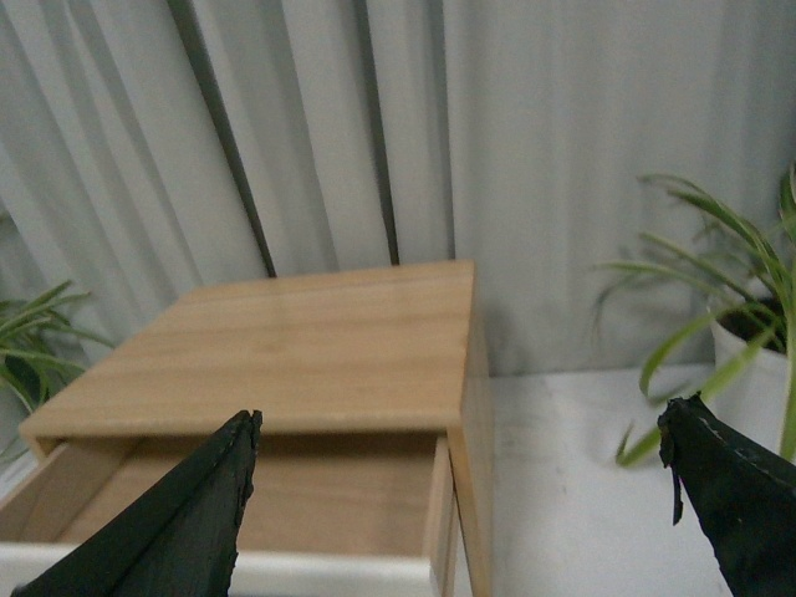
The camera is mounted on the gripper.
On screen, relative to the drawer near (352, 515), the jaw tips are higher.
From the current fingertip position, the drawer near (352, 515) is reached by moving 4.1 cm to the left, 23.6 cm down and 15.3 cm forward.
